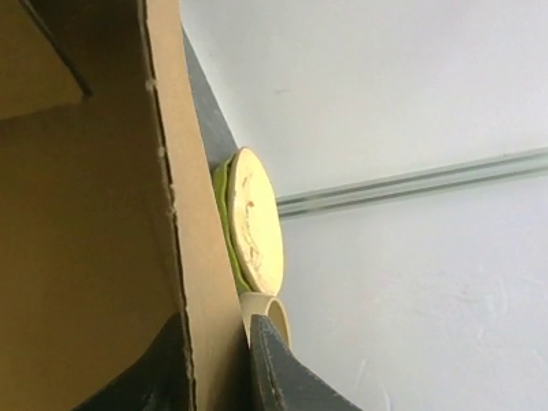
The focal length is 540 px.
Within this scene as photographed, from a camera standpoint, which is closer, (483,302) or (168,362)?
(168,362)

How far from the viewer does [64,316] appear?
0.170 meters

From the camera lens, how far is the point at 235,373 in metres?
0.120

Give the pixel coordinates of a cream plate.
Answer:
[248,221]

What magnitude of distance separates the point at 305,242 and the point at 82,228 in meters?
0.703

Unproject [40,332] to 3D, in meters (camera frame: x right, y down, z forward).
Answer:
(-0.079, 0.043, 0.171)

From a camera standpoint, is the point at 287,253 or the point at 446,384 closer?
the point at 446,384

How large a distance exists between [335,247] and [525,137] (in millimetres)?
312

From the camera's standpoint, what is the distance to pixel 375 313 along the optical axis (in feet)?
2.418

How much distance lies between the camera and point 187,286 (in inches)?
4.14

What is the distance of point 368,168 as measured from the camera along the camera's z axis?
2.841ft

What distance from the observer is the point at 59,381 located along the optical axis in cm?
17.0

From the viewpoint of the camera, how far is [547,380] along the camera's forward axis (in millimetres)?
617

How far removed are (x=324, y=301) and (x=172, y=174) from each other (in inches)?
27.11

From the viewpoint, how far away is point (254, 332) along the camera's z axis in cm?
12.3

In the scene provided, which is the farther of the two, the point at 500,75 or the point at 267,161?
the point at 267,161

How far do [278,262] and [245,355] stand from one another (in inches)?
25.25

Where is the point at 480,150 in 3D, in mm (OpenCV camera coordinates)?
(304, -79, 831)
